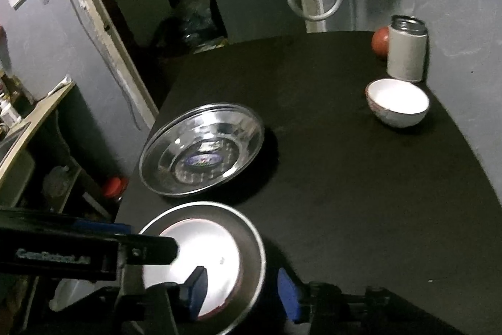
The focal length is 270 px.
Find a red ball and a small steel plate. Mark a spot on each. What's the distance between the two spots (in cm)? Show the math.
Red ball: pixel (381, 36), depth ≈ 36.4 cm
Small steel plate: pixel (203, 148), depth ≈ 35.0 cm
Gap in the image plane ≈ 37.6 cm
Depth gap = 36.4 − 35.0 = 1.4 cm
Distance = √(gap in the image plane² + depth gap²) = √(37.6² + 1.4²) = 37.6 cm
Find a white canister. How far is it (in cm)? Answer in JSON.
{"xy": [407, 31], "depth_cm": 28.6}
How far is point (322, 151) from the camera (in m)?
0.306
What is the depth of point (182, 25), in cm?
146.5
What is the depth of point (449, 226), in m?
0.211
